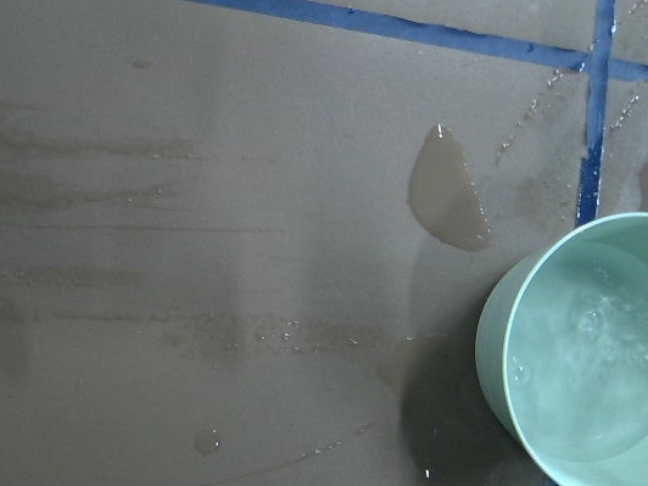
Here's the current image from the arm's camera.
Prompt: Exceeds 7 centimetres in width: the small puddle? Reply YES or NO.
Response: NO

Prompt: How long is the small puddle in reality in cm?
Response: 5.3 centimetres

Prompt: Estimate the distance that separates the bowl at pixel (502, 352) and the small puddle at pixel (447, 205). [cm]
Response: 7.6 centimetres

